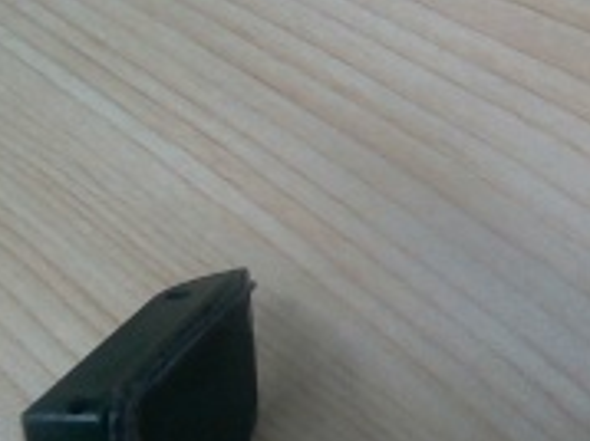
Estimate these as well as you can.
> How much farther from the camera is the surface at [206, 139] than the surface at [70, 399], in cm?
6.9 cm
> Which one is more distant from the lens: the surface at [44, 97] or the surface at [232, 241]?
the surface at [44, 97]
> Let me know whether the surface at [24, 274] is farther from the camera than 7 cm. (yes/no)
yes
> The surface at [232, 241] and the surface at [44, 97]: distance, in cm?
5.0 cm
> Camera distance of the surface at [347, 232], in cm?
11.9 cm
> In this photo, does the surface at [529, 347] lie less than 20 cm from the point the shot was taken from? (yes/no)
yes
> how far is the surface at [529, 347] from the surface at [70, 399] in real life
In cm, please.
6.5 cm
